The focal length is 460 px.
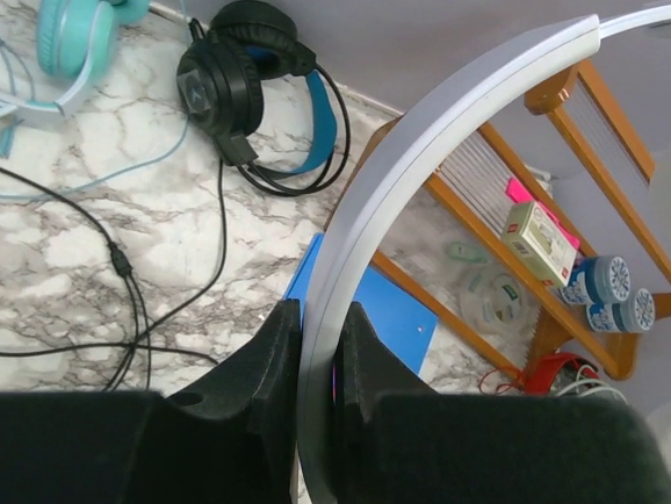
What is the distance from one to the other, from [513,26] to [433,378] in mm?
479

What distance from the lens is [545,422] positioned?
0.03 metres

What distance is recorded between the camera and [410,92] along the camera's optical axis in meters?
0.66

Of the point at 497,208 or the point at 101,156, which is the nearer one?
the point at 101,156

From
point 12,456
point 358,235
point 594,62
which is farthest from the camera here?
point 594,62

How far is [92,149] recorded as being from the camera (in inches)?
17.81

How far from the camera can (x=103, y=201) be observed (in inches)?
17.82

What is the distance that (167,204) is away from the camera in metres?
0.49

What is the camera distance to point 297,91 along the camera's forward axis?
60.4cm

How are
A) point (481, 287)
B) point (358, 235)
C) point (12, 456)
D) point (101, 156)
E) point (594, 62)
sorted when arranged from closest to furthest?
point (12, 456) < point (358, 235) < point (101, 156) < point (594, 62) < point (481, 287)

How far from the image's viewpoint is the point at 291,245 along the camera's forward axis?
570mm

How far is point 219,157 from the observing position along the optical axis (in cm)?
52.8

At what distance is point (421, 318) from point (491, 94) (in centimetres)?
58.8

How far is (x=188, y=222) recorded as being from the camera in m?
0.50

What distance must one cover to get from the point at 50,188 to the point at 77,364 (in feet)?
0.54

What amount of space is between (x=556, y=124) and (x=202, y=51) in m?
0.34

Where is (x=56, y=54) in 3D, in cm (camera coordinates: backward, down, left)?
(-39.4, -17.1, 24.2)

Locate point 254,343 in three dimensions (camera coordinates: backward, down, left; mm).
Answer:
(-104, 21, 18)

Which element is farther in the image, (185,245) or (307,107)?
(307,107)

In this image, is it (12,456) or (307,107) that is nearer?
(12,456)

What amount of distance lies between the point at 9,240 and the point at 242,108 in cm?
24.3

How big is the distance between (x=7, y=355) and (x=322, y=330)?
402 millimetres

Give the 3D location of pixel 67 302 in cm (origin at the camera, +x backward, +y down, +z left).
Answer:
(-42.5, 4.7, 24.9)
